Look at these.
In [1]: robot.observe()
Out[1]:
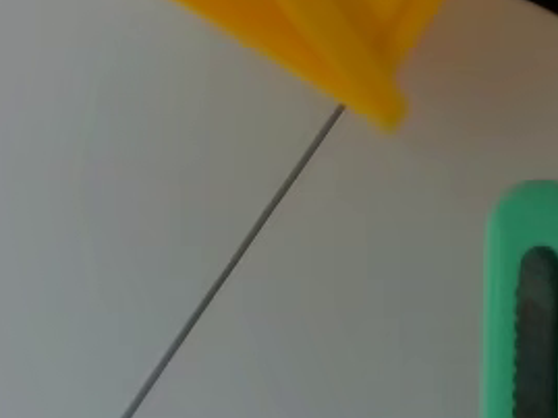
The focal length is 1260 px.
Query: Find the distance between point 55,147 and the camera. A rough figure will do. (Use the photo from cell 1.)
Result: It's 511 millimeters away.
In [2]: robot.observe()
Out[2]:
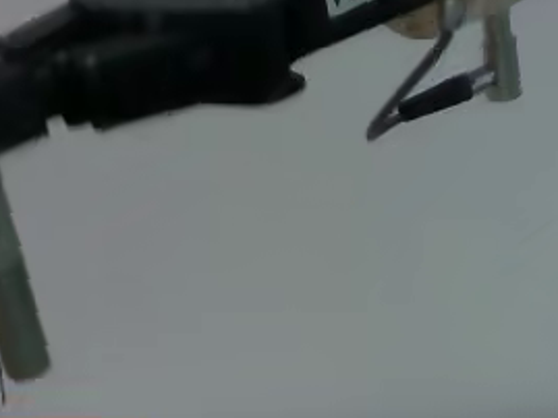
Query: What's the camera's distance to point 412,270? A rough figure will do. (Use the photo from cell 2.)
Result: Looks like 767 millimeters.
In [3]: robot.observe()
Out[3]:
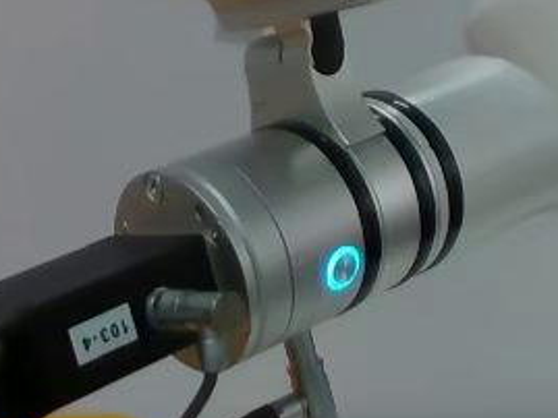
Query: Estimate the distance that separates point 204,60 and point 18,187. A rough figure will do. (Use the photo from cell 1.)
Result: 93 millimeters
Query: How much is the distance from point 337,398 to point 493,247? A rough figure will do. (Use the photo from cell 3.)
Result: roughly 135 millimeters
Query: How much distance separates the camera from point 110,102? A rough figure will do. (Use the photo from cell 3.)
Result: Roughly 790 millimeters.
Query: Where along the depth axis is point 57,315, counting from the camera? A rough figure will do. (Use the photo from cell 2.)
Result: Somewhere near 826 millimeters.
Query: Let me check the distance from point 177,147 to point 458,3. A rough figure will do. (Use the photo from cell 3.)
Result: It comes to 190 millimeters.
